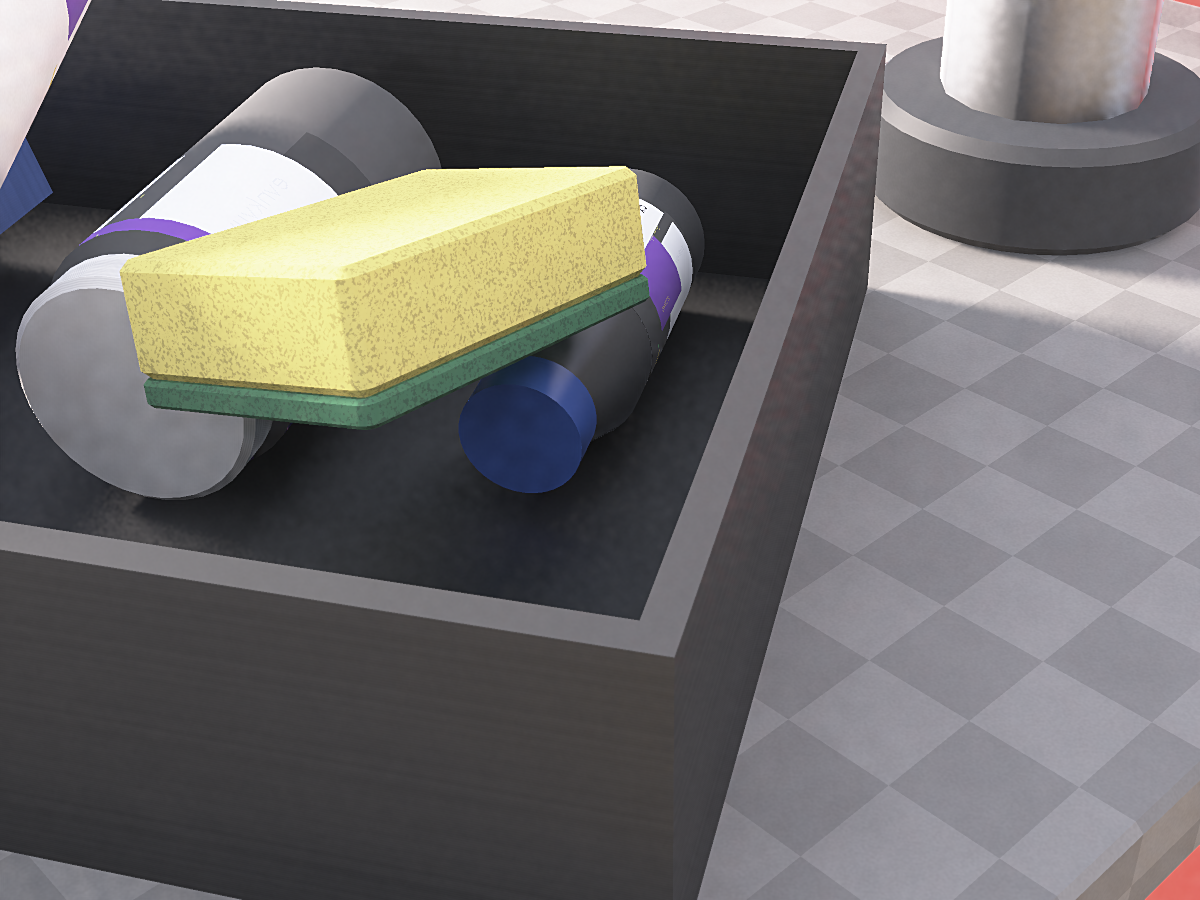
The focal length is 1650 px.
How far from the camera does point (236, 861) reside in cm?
29.6

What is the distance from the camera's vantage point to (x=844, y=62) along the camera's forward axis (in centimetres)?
44.9

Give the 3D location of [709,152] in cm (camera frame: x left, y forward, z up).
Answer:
(-3.1, 47.3, 8.5)

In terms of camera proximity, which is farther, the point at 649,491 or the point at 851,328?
the point at 851,328

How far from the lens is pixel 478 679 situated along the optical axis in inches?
10.05

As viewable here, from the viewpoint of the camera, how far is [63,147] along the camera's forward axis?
531 millimetres

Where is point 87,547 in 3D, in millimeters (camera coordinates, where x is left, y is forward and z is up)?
(83, 267, -16)

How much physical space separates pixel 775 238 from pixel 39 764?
268 millimetres

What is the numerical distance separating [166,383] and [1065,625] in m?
0.199

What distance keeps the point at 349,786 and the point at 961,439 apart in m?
0.207

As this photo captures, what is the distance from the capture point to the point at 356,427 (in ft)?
1.010

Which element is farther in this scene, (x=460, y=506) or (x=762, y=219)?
(x=762, y=219)

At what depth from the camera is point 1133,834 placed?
31.2 centimetres

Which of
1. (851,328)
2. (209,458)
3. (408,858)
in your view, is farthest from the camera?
(851,328)

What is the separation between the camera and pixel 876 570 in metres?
0.379

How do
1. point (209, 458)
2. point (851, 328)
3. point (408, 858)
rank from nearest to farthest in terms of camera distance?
point (408, 858) → point (209, 458) → point (851, 328)

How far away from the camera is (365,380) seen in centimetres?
30.4

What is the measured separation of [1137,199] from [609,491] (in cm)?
20.3

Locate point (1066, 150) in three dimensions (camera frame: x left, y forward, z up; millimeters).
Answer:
(-138, 487, 88)

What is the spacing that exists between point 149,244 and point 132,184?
0.547 feet

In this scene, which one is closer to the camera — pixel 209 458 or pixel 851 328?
pixel 209 458

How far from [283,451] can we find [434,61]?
0.133 m

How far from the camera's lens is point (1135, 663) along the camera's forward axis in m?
0.351
